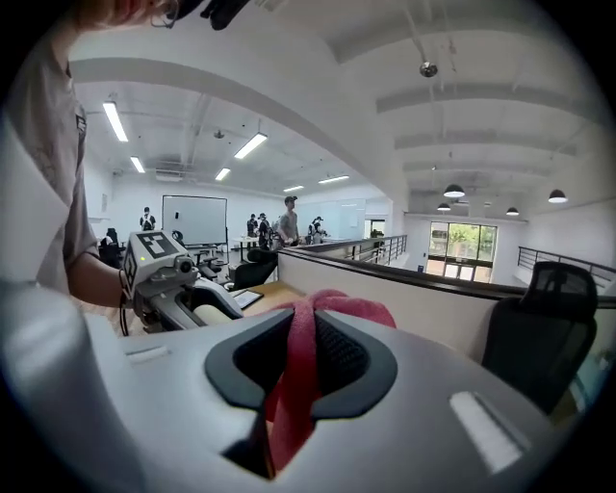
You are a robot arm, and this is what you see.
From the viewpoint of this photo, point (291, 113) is 0.994 metres away.
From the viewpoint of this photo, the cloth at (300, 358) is 0.078 metres away.
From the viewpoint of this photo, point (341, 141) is 1.514 metres away.
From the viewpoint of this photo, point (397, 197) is 4.176 metres away.
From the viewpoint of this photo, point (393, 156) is 3.353 metres away.
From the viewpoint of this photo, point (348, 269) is 0.732 metres away.
